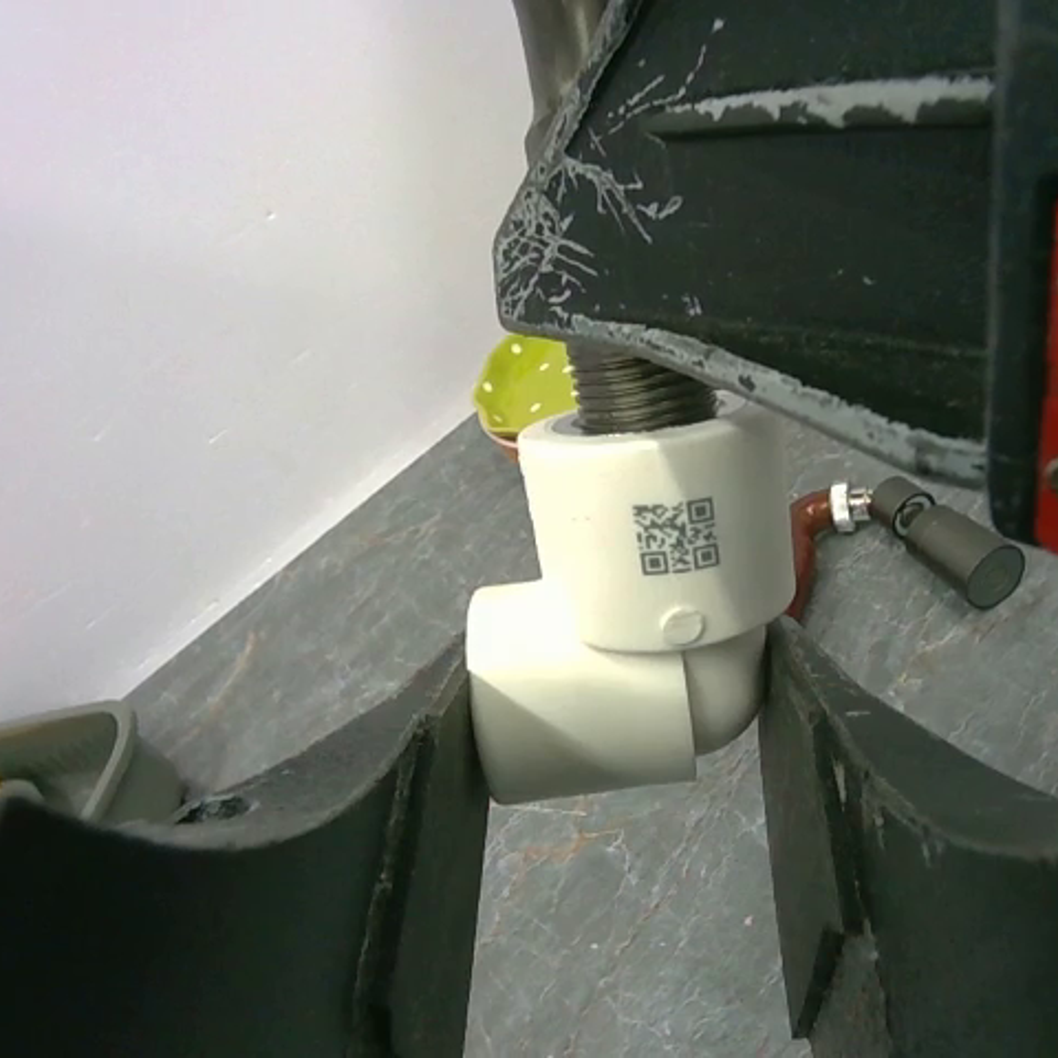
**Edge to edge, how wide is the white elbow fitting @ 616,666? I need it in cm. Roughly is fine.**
5 cm

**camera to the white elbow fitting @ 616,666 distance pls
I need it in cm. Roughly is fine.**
12 cm

